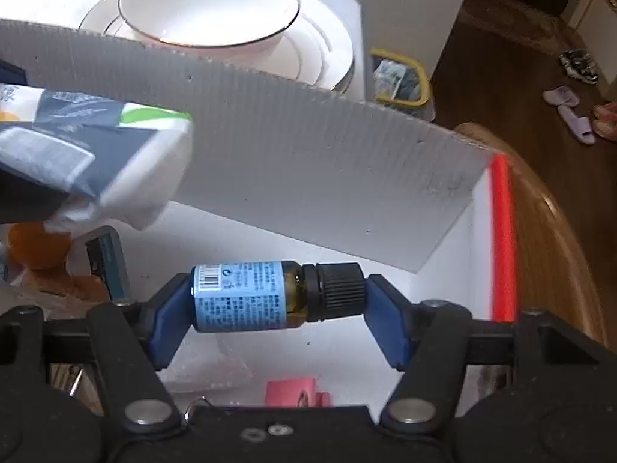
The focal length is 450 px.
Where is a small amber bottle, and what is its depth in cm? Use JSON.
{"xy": [243, 295], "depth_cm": 13.4}
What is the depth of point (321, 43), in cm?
32.8
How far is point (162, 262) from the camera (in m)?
0.243
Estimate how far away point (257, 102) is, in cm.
19.9
